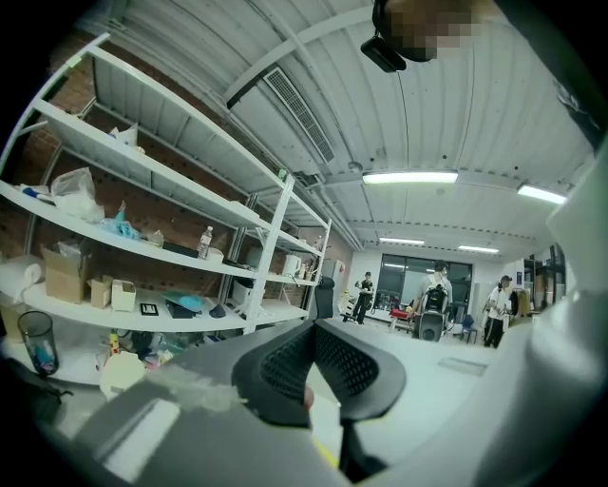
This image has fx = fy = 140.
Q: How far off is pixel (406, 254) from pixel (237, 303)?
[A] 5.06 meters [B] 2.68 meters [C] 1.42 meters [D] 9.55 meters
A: A
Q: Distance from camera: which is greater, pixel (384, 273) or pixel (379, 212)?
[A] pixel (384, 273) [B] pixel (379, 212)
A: A
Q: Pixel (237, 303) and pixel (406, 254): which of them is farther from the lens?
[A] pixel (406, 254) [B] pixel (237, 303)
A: A
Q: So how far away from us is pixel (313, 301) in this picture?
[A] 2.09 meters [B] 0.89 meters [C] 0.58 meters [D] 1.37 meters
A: A
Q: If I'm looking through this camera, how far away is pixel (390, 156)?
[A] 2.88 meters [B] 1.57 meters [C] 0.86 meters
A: B
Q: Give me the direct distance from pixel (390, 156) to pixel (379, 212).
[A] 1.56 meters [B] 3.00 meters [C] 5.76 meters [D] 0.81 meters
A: A
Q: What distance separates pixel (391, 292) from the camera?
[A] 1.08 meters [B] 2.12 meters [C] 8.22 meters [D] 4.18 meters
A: D
